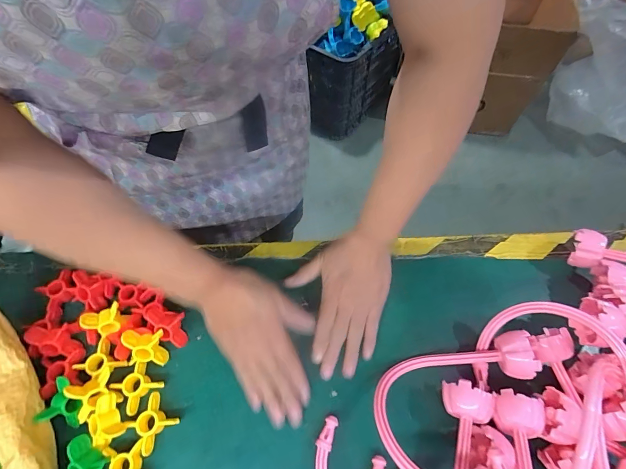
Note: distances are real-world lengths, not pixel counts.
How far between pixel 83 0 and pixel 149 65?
4.4 cm

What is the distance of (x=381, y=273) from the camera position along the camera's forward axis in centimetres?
41.2

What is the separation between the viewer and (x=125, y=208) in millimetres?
300

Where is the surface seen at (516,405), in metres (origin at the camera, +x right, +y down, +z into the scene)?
(0.202, 0.170, 0.326)

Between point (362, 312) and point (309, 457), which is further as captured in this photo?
point (362, 312)

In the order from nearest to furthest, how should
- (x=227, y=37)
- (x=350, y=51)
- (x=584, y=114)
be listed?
(x=227, y=37), (x=350, y=51), (x=584, y=114)

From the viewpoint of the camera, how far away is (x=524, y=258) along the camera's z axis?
449 mm

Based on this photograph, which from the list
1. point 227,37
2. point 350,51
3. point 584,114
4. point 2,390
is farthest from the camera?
point 584,114

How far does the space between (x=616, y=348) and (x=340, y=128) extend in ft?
4.179

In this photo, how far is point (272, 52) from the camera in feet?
0.775

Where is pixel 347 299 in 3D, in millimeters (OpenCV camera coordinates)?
(41, 78, 395)

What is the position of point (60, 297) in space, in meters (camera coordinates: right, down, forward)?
(-0.315, 0.079, 0.410)

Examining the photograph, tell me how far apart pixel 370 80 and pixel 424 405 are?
1245 mm

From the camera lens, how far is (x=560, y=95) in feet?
5.627

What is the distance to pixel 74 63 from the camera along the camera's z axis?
0.616ft

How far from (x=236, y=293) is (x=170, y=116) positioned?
0.186 meters

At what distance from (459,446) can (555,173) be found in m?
1.654

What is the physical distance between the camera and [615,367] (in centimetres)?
31.2

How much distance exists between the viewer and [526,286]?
0.432 meters

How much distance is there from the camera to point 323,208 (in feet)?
4.192

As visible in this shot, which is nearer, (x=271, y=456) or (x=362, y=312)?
(x=271, y=456)

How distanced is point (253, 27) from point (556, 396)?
42.8 centimetres

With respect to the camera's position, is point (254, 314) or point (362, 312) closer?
point (254, 314)
